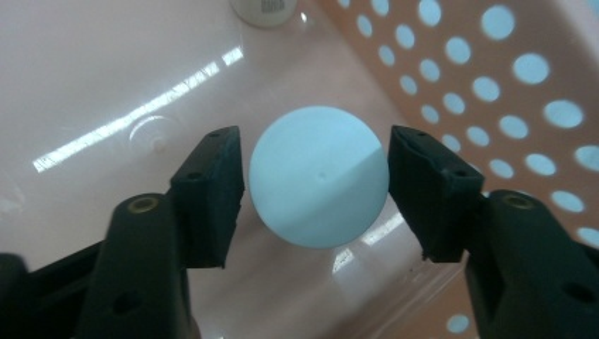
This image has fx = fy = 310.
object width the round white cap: 38 mm
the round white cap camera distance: 86 mm
